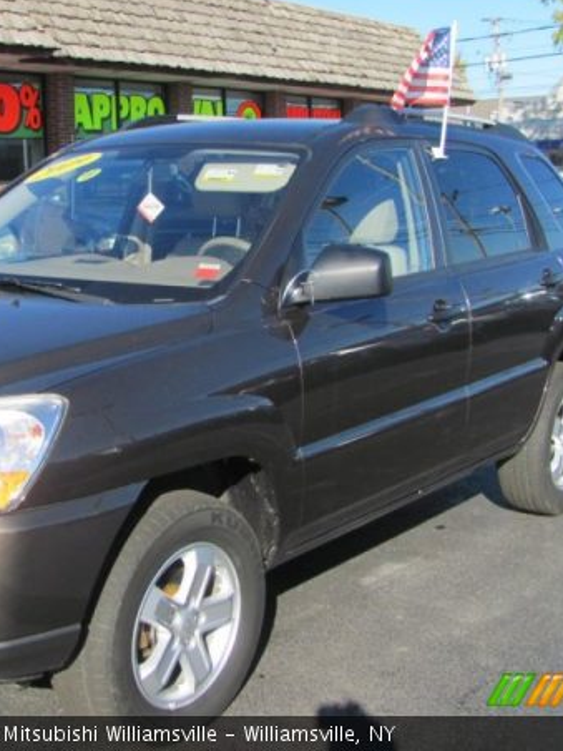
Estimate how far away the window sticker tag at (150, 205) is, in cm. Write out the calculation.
Endpoints: (159, 198), (140, 217)
True size ≈ 10.5 cm
Size in pixels = √((159 − 140)² + (217 − 198)²) = 27 px
Focal length ≈ 1050 px
Depth = focal length × true size / size in pixels = 1050 × 10.5 / 27 = 408.3 cm
